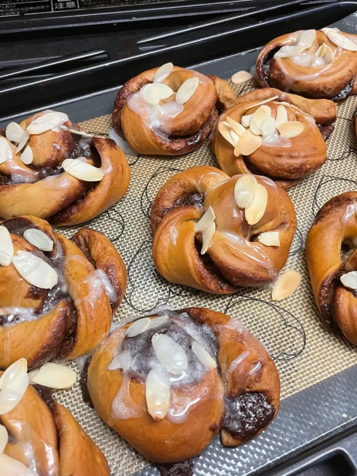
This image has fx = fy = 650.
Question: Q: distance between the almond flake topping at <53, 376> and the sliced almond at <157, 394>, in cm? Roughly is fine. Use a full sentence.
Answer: The vector from the almond flake topping at <53, 376> to the sliced almond at <157, 394> has a length of 6 centimeters.

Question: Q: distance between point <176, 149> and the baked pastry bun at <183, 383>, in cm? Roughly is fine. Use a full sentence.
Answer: The vector from point <176, 149> to the baked pastry bun at <183, 383> has a length of 16 centimeters.

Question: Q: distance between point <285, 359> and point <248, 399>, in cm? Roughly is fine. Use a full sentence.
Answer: The vector from point <285, 359> to point <248, 399> has a length of 4 centimeters.

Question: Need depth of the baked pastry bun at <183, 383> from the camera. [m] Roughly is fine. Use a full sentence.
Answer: The distance between the lens and the baked pastry bun at <183, 383> is 0.30 meters.

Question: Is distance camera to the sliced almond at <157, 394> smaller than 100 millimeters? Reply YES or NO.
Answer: NO.

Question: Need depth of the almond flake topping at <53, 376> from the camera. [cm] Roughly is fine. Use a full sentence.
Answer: The almond flake topping at <53, 376> lies at roughly 33 centimeters from the camera.

